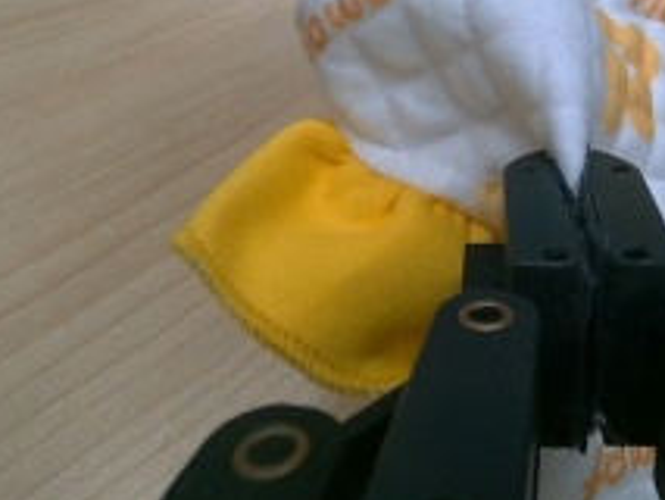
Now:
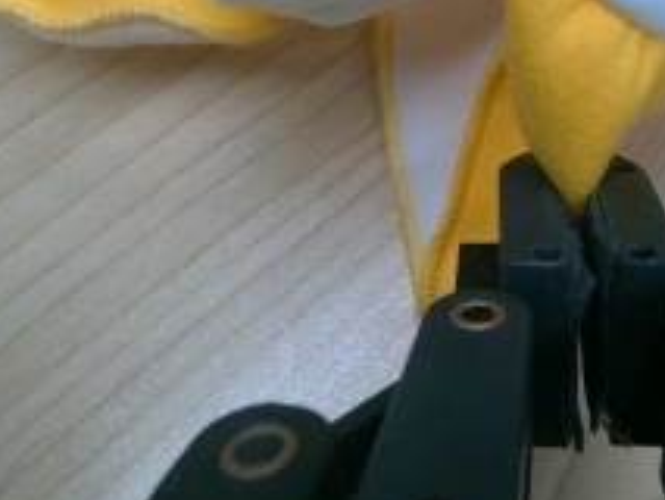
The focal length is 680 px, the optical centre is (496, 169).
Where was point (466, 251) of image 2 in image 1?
on the gripper
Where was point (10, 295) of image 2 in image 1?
out of view
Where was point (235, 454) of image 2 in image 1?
on the gripper
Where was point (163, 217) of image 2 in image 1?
[40, 435]
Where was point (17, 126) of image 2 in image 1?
out of view
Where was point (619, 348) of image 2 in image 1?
on the gripper
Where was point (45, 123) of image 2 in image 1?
out of view
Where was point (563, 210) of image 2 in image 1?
on the gripper
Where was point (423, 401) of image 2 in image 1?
on the gripper
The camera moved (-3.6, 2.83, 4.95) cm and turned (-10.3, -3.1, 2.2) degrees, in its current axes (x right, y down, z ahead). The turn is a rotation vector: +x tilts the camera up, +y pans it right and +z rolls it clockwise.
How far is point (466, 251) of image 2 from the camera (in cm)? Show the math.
Same point in image 1: it moves with the camera, so can't triangulate
Depth by eye ≈ 8.9 cm
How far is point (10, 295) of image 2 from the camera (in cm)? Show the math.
Same point in image 1: out of view, so can't triangulate
Depth by eye ≈ 11.7 cm
